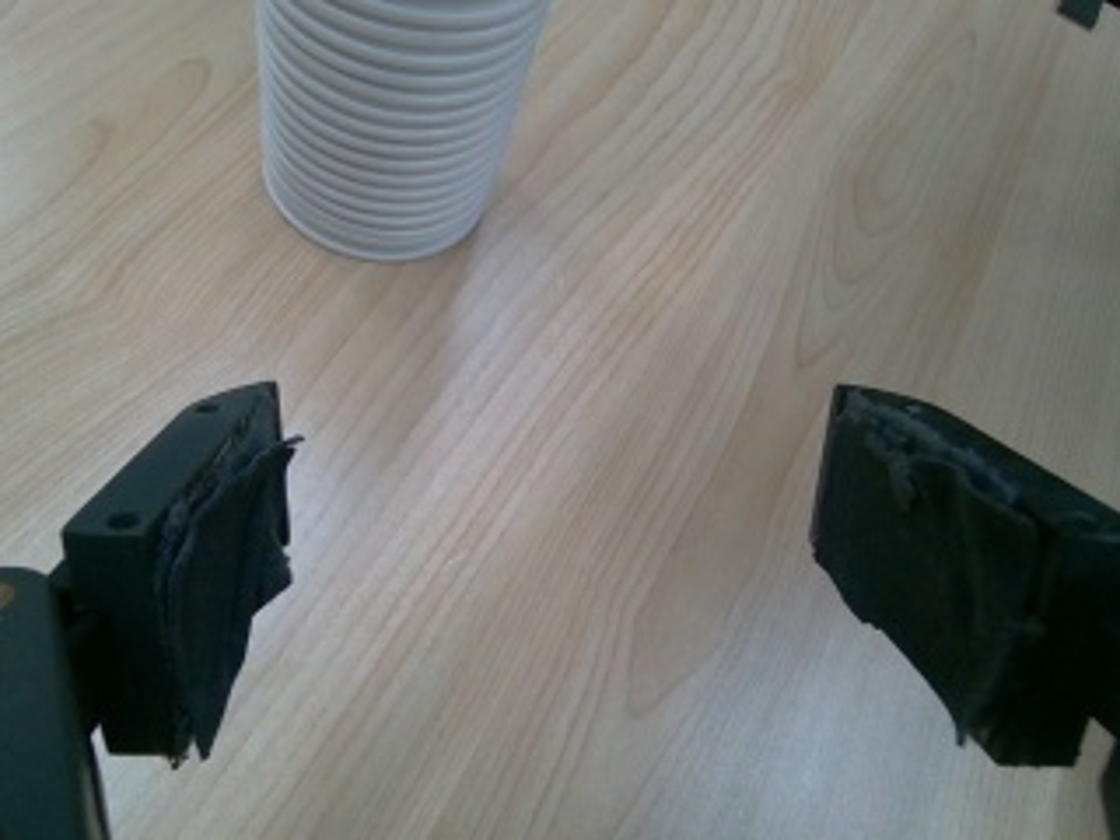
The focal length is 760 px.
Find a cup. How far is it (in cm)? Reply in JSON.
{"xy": [390, 75], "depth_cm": 18.1}
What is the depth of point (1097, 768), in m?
0.203
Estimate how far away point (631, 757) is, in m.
0.180
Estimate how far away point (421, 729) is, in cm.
17.3
